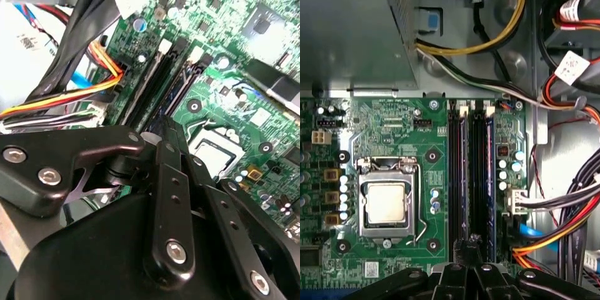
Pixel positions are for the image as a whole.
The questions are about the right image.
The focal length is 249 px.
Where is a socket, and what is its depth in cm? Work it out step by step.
Position in the image: (387, 232)
Edge pixels: (388, 157), (390, 239)
Span in the image = sqrt((390 - 388)**2 + (239 - 157)**2) = 82 px
Actual span ~ 6.8 cm
Depth = focal length * actual span / span in the image = 249 * 6.8 / 82 = 20.6 cm
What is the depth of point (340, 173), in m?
0.201
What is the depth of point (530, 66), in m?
0.224
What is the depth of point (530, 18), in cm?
22.4
